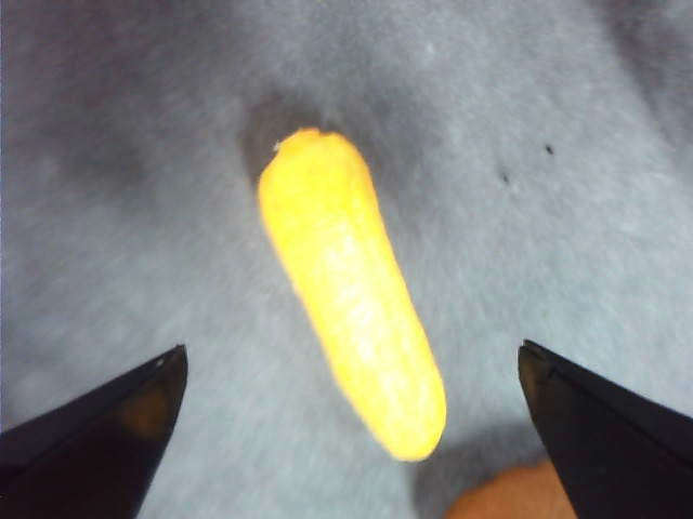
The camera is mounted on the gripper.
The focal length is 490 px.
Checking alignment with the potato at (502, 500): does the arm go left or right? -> right
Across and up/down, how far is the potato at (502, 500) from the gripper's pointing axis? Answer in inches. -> 2.7 right and 4.4 down
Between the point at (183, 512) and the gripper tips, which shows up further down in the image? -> the point at (183, 512)
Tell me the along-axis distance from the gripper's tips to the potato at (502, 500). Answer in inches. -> 2.3
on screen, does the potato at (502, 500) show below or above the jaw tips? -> below
